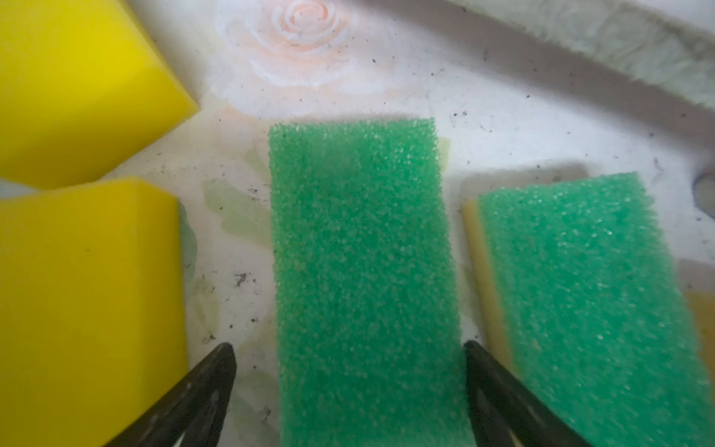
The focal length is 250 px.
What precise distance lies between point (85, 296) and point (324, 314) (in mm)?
78

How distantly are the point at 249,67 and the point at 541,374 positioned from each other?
0.578 feet

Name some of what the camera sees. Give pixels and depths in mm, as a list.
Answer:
- counter (502, 116): 129 mm
- light green sponge (364, 278): 89 mm

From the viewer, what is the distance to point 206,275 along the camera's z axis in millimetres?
110

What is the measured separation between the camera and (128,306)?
83 millimetres

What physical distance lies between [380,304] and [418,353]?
2.0 cm

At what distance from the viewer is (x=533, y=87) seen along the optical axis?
0.133 m

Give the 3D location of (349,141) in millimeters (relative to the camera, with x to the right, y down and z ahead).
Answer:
(0, -27, 99)

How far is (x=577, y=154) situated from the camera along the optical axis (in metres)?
0.127

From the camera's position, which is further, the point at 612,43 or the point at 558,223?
the point at 558,223

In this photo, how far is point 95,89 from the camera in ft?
0.301

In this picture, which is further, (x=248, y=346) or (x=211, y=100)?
(x=211, y=100)

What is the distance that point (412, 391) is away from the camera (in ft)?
0.272

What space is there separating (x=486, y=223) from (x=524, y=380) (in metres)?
0.053

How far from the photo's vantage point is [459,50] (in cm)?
13.6

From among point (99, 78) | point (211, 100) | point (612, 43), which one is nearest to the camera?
point (612, 43)

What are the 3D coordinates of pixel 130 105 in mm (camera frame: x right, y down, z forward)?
(-87, -41, 100)

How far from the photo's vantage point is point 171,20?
0.133m
